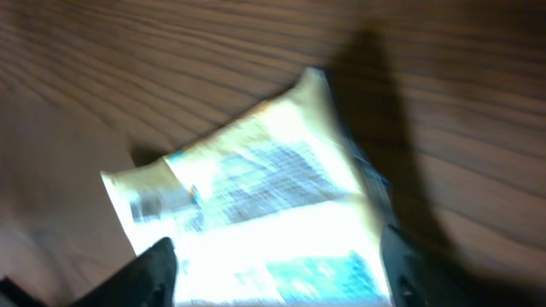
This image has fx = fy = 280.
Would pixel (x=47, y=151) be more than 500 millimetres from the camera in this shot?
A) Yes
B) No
B

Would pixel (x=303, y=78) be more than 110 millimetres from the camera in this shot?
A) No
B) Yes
B

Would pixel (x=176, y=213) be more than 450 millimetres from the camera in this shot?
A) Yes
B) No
B

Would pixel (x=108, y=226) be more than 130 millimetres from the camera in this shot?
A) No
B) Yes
B

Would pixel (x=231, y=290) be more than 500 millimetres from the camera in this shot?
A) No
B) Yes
A

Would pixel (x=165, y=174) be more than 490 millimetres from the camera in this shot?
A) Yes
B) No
B

